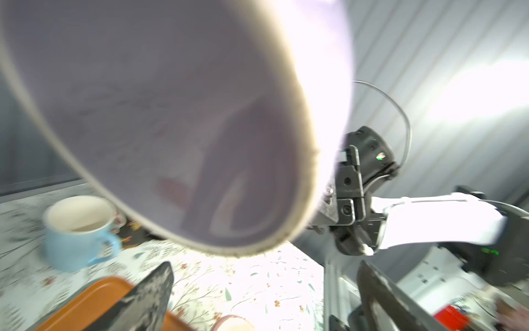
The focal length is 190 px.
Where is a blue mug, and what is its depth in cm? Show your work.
Pixel: (77, 234)
Opposite edges: (74, 196), (84, 267)
Span in pixels = √((84 − 74)² + (267 − 196)²) = 72 px
Real span ≈ 11.7 cm
Depth = focal length × real span ÷ span in pixels = 190 × 11.7 ÷ 72 = 30.9 cm
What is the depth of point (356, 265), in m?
0.709
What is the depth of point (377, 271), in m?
0.083
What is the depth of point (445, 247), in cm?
33.2
